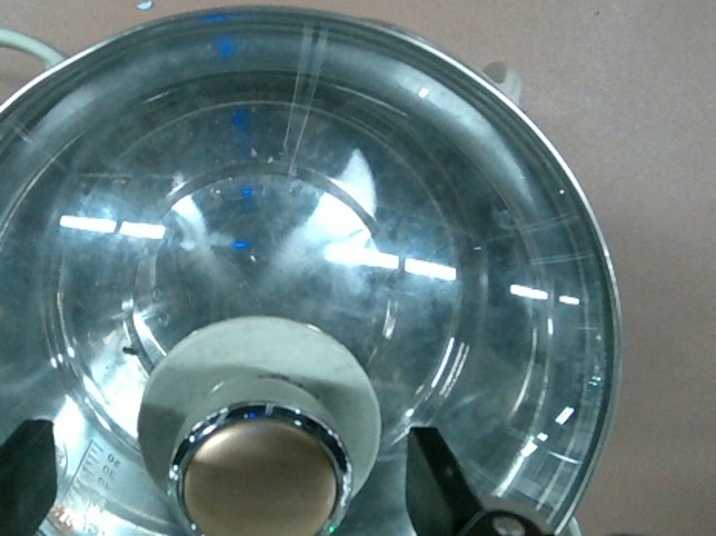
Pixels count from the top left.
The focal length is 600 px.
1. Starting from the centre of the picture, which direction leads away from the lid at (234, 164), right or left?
right
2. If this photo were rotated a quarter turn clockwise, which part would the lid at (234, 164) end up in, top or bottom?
top
